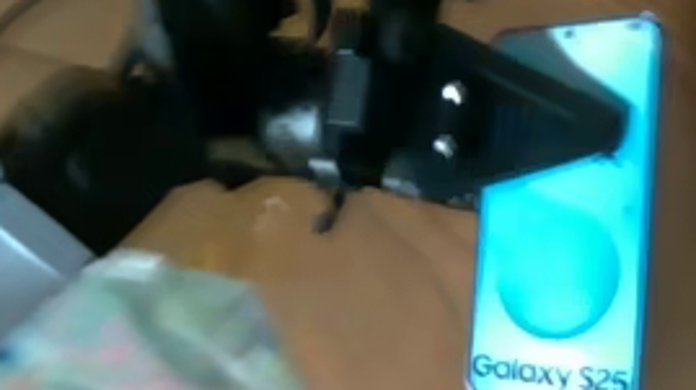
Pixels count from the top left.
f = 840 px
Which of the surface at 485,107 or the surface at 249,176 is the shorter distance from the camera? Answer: the surface at 485,107
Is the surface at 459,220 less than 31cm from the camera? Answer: no
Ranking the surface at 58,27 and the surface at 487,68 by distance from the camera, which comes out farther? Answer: the surface at 58,27
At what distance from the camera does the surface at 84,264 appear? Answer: 35.3cm
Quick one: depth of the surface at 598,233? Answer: 28.8cm
